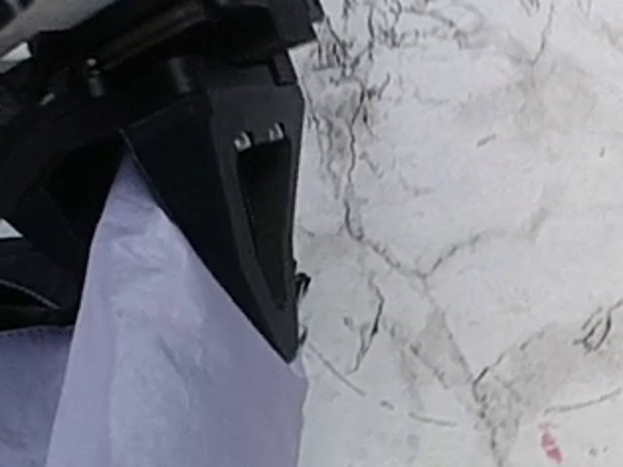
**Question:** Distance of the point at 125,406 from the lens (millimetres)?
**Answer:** The camera is 122 mm from the point at 125,406.

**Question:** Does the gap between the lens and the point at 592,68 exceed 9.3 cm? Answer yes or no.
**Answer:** Yes

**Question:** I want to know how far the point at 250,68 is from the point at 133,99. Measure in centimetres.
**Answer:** Somewhere around 3 cm.

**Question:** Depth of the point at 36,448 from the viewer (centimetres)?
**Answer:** Approximately 16 cm.

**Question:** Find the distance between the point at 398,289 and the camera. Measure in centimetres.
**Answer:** 21 cm or so.

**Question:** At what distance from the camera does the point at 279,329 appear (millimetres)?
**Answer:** It's roughly 162 mm from the lens.

